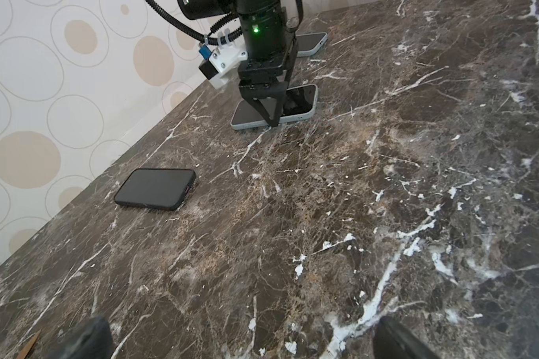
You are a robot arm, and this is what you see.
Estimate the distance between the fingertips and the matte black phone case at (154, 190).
approx. 36.7 cm
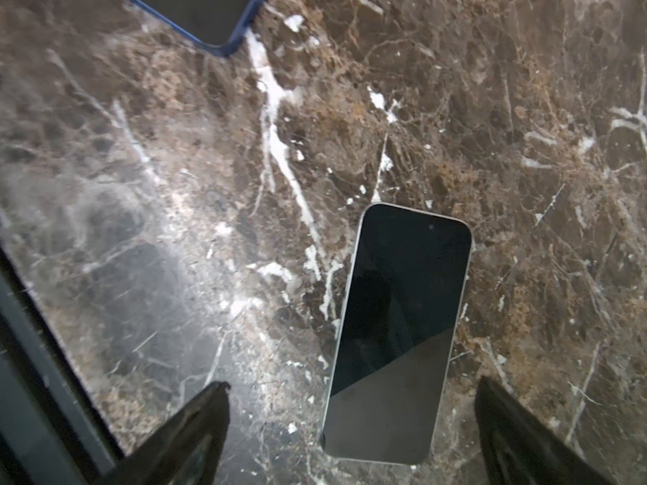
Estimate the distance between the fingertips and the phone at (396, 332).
approx. 8.3 cm
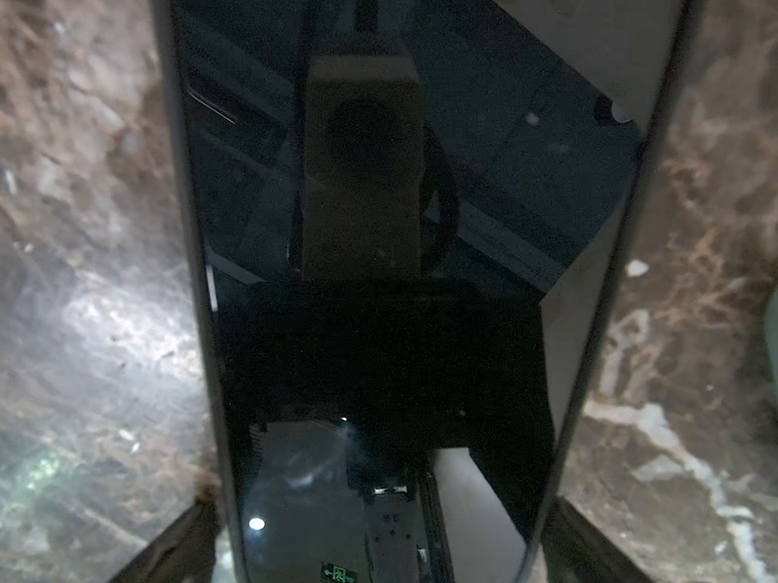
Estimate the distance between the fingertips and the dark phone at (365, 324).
approx. 5.0 cm
